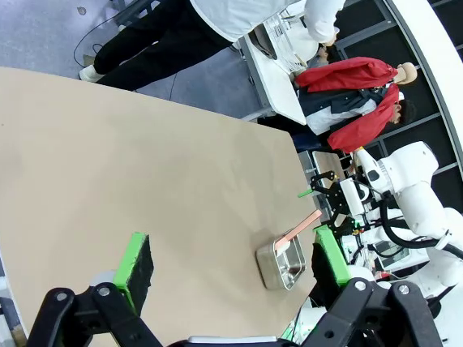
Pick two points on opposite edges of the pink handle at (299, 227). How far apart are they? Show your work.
True span ~ 13.8 cm
Edge pixels: (275, 247), (320, 211)
Span in pixels = sqrt((320 - 275)**2 + (247 - 211)**2) = 58 px
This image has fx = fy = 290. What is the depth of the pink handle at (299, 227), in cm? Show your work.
Distance from the camera = focal length * true span / span in pixels = 290 * 13.8 / 58 = 69.0 cm
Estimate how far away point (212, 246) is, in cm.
54.4
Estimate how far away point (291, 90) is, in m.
1.706
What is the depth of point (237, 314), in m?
0.524
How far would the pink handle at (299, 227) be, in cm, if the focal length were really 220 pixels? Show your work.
Distance from the camera = focal length * true span / span in pixels = 220 * 13.8 / 58 = 52.3 cm
